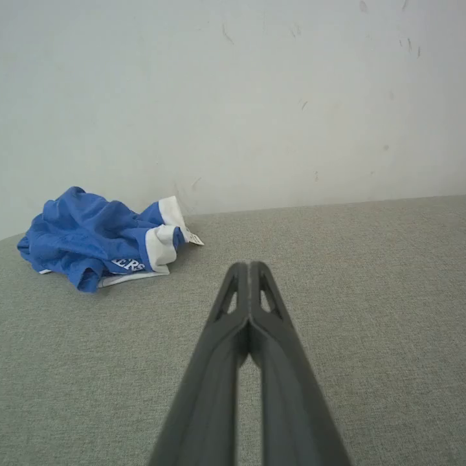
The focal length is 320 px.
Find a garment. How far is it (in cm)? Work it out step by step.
Pixel: (103, 238)
Opposite edges: (106, 286), (115, 200)
Size in the image = sqrt((115 - 106)**2 + (286 - 200)**2) = 86 px
Actual size ~ 9.1 cm
Distance from the camera = focal length * actual size / size in the image = 320 * 9.1 / 86 = 33.9 cm
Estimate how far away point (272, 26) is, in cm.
46.5
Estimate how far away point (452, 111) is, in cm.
55.1
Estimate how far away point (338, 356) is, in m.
0.246
